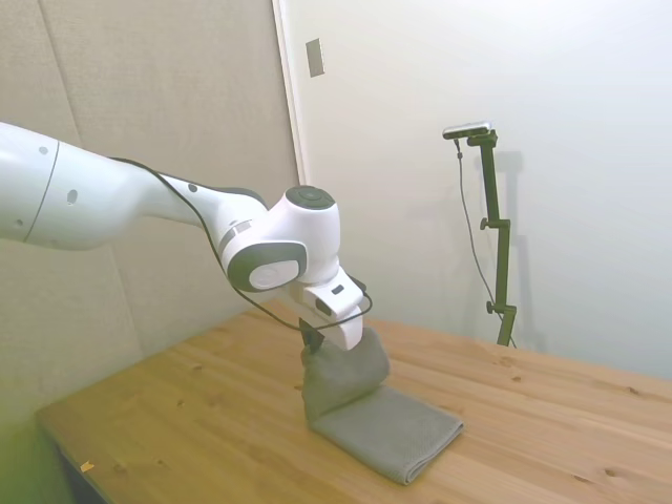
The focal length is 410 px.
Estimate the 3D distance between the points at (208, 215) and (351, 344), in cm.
29.8
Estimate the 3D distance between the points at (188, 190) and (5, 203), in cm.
22.6
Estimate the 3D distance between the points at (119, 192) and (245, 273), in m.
0.180
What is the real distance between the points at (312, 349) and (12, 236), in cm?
50.1
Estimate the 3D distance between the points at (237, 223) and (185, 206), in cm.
7.9
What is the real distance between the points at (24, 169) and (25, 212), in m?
0.039
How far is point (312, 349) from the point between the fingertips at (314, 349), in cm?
2.0
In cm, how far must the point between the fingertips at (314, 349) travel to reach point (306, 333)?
5.1
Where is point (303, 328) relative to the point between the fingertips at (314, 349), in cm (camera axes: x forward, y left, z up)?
-3.6, 1.7, 4.7
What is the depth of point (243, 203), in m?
0.609
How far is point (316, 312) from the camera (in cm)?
68.6
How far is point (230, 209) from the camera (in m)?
0.599
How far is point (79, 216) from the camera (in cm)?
40.2
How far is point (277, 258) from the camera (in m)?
0.544
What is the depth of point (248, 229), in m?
0.557
